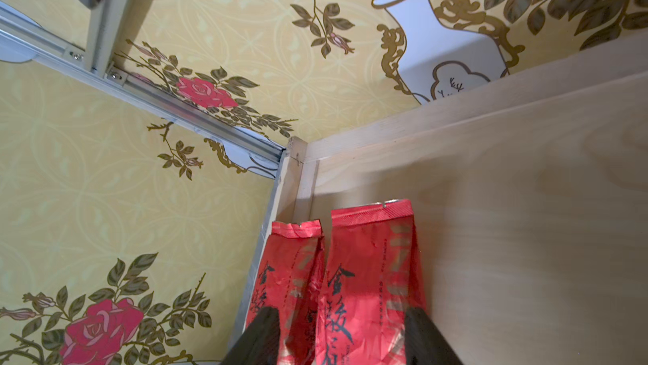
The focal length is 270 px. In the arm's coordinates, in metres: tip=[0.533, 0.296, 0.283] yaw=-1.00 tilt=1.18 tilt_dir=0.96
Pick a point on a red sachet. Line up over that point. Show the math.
Red sachet: pixel (372, 279)
Where the gripper would land: (399, 328)
Gap right in the picture: about -0.011 m
Gap up in the picture: about 0.020 m
Picture right, in the arm's axes = (cos(yaw), sin(yaw)) = (cos(-1.00), sin(-1.00)) = (0.540, -0.841)
Picture up, in the arm's axes = (-sin(yaw), cos(yaw)) = (0.841, 0.540)
Move = gap right * picture right + gap up * picture up = -0.011 * (0.540, -0.841) + 0.020 * (0.841, 0.540) = (0.011, 0.020) m
Target = tip + move = (0.533, 0.296) + (0.011, 0.020) = (0.544, 0.316) m
Length of the move = sqrt(0.011^2 + 0.020^2) = 0.023 m
Lined up before the move (within 0.02 m)? 0.023 >= 0.02, so no
